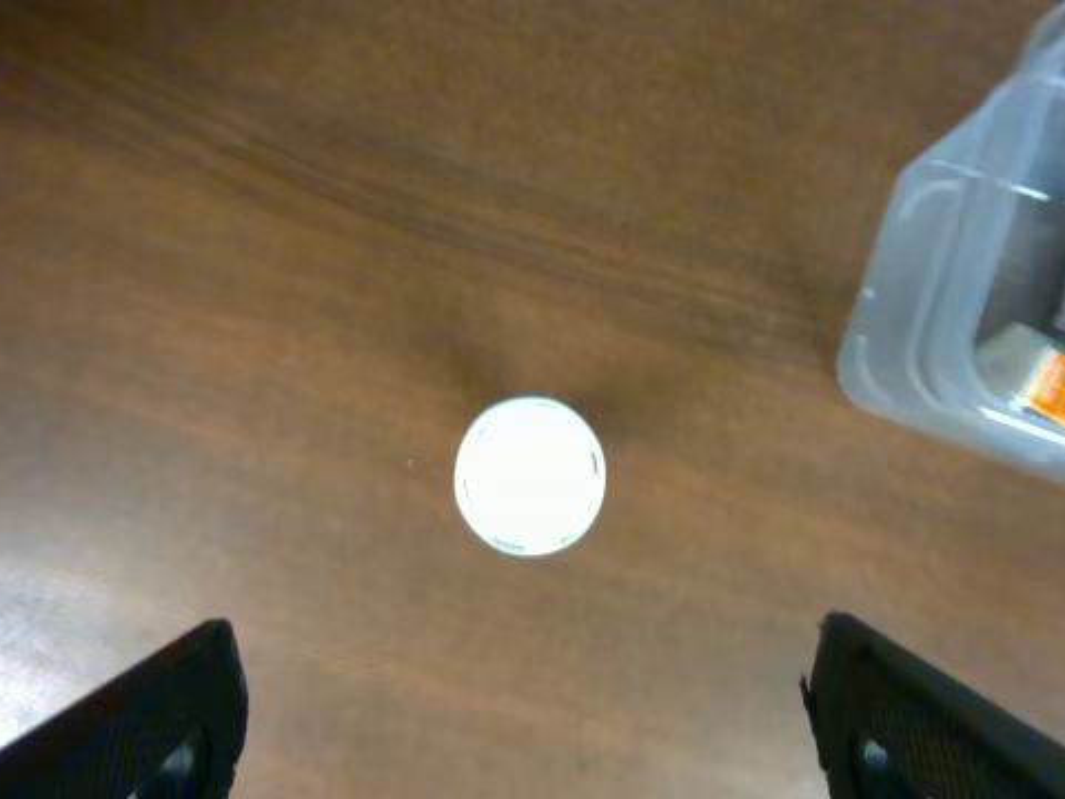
> Not the length, the width: how wide is the white cap at (x=529, y=467)?
3.4 centimetres.
> Where along the depth axis is the white cap at (x=529, y=467), counting from the camera?
16.3 centimetres.
